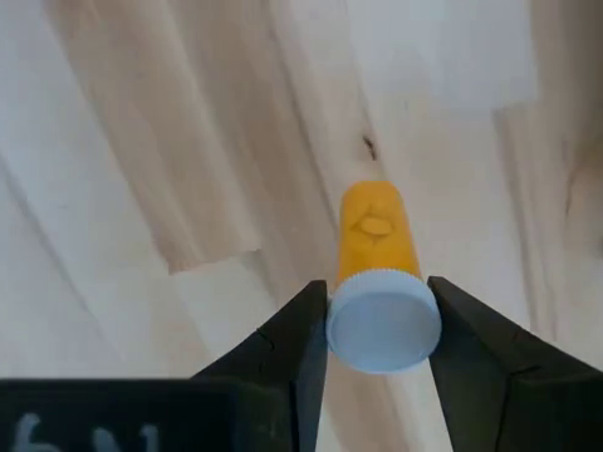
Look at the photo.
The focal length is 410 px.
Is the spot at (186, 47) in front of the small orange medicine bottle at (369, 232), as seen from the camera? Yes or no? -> No
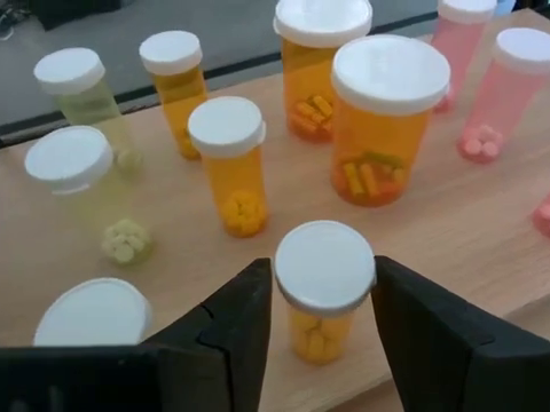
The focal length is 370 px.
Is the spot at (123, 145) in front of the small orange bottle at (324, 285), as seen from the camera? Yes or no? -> No
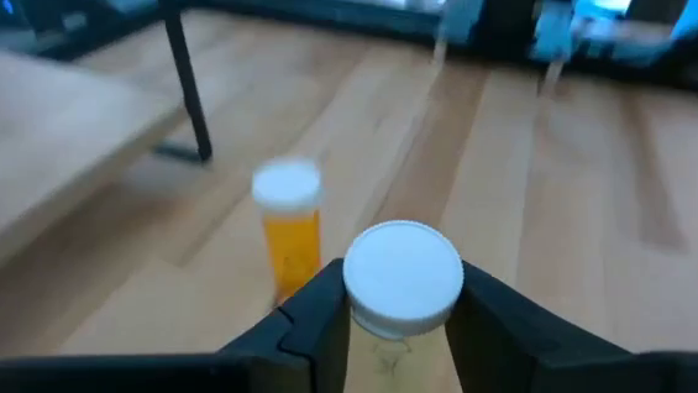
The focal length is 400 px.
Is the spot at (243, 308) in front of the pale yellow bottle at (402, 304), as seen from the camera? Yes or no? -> No
